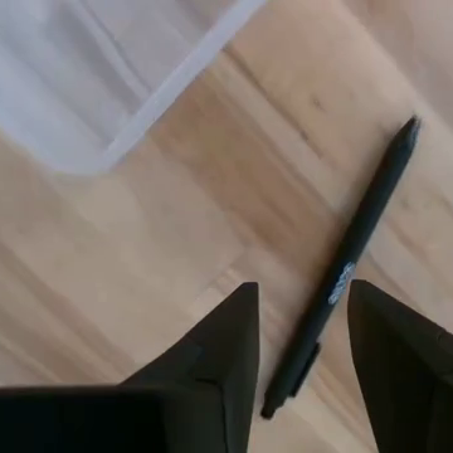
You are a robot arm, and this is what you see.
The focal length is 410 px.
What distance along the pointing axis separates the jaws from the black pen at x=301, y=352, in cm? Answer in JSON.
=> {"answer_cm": 5.4}
